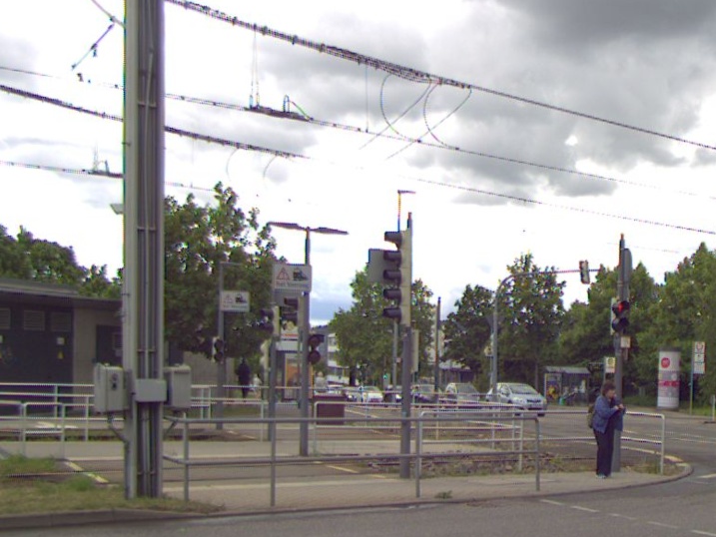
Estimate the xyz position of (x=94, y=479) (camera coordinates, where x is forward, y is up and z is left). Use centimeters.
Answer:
(1290, -264, 339)

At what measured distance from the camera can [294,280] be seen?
18393 millimetres

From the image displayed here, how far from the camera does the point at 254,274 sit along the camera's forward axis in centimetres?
3175

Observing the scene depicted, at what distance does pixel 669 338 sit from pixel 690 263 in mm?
12212

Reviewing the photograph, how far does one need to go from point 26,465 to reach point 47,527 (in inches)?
233

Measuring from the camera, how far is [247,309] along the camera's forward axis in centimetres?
3124

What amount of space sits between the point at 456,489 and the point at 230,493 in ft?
9.23

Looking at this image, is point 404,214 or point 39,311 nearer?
point 404,214

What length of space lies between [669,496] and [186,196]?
2314 centimetres

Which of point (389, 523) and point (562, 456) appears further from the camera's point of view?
point (562, 456)

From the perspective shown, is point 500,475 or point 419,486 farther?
point 500,475

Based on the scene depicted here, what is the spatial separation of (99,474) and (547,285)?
66.5 m

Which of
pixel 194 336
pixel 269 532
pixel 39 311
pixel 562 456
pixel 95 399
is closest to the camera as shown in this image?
pixel 269 532

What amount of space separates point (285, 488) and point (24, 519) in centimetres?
343

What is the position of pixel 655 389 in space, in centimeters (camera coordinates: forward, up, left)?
(6346, -766, -1984)

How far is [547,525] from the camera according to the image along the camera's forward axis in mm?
9605

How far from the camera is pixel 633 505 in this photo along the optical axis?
1119 centimetres

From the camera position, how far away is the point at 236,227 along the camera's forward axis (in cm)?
3573

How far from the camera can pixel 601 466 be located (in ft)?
50.8

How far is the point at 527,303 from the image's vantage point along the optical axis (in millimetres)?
76187

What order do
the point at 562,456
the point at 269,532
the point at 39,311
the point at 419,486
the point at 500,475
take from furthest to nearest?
1. the point at 39,311
2. the point at 562,456
3. the point at 500,475
4. the point at 419,486
5. the point at 269,532

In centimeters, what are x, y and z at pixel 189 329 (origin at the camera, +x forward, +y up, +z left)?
(3345, -202, 555)

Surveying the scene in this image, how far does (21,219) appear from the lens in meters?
62.4
